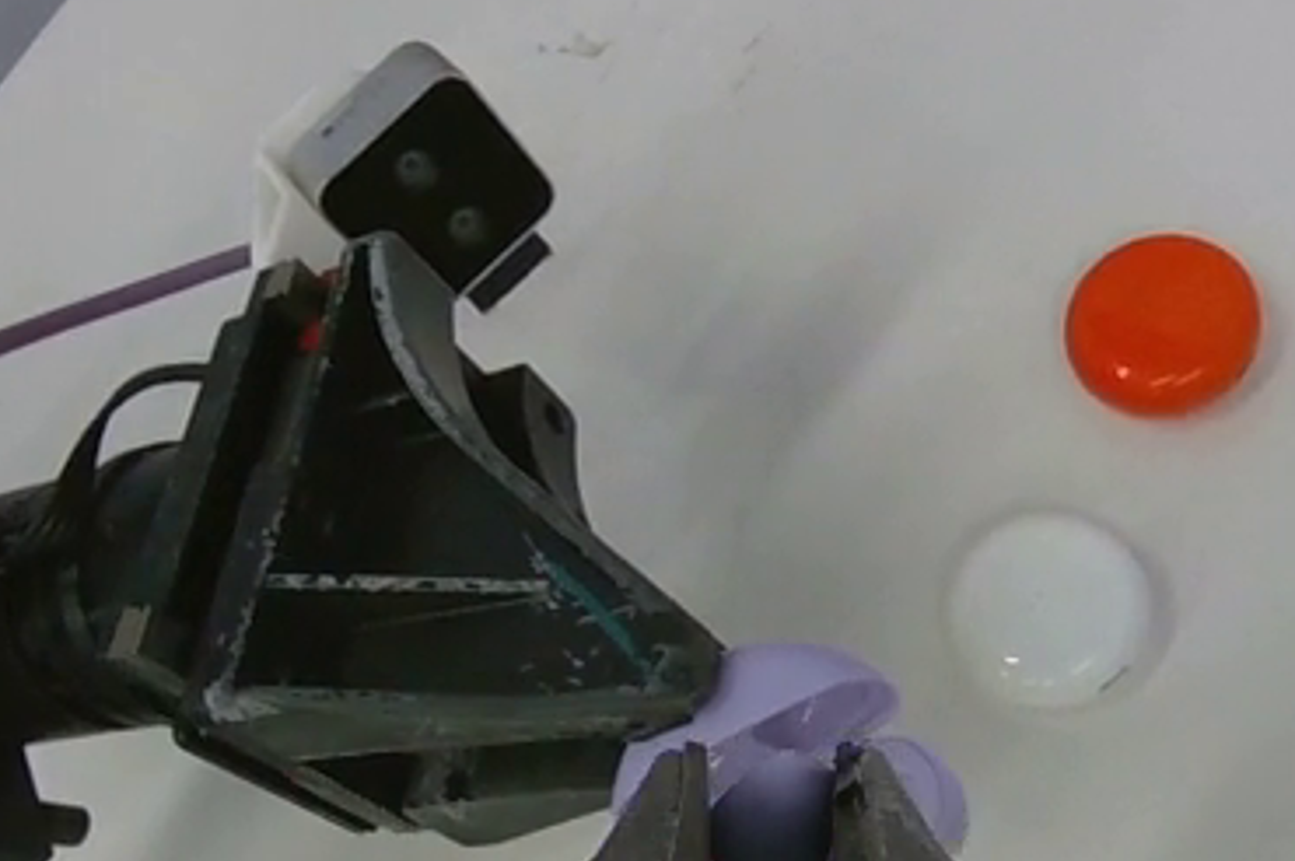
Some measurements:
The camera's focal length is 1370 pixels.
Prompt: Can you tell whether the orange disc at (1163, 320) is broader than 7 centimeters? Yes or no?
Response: No

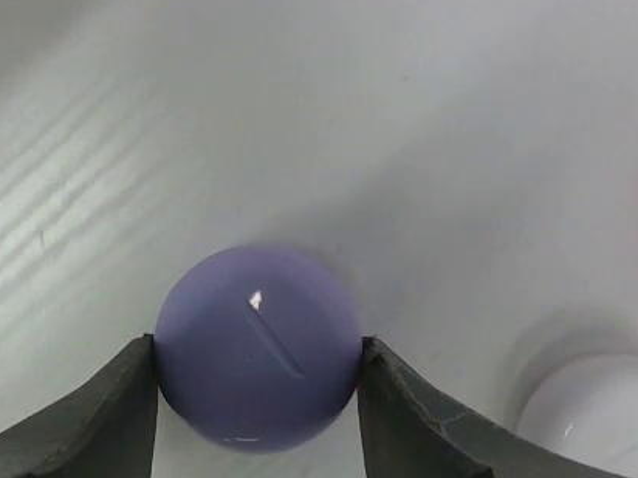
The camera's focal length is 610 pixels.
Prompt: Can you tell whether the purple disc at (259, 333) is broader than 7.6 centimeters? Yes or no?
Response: No

